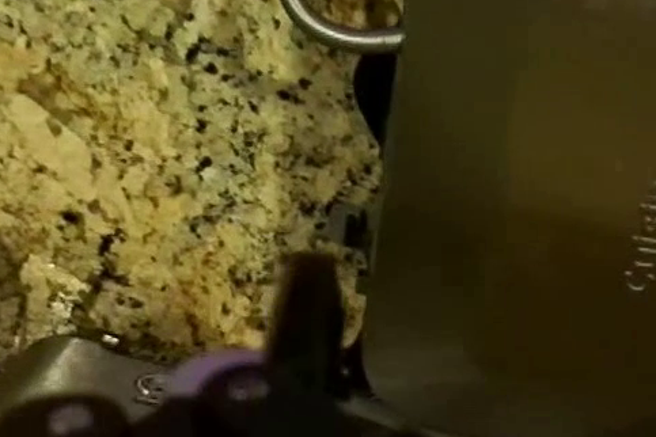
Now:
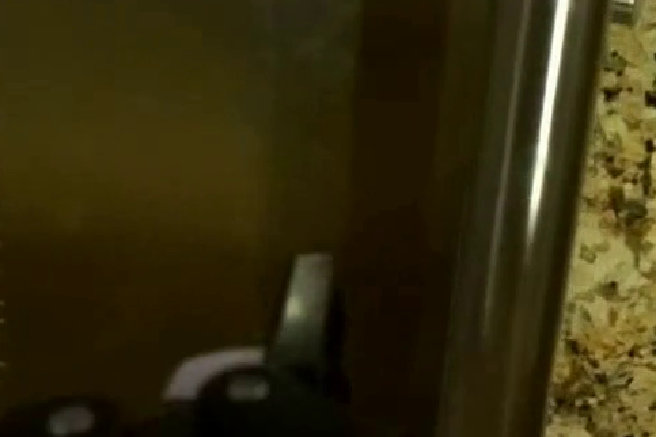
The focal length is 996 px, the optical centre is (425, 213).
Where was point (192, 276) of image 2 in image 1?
out of view
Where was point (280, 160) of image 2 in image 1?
out of view
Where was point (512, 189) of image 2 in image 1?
out of view
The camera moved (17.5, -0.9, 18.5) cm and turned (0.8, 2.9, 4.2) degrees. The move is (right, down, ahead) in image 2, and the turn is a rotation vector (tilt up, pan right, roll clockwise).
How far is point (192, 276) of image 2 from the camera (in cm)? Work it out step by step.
In image 1: out of view, so can't triangulate
Estimated depth ≈ 23.0 cm
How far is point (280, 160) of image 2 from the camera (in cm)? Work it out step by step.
In image 1: out of view, so can't triangulate
Estimated depth ≈ 22.1 cm
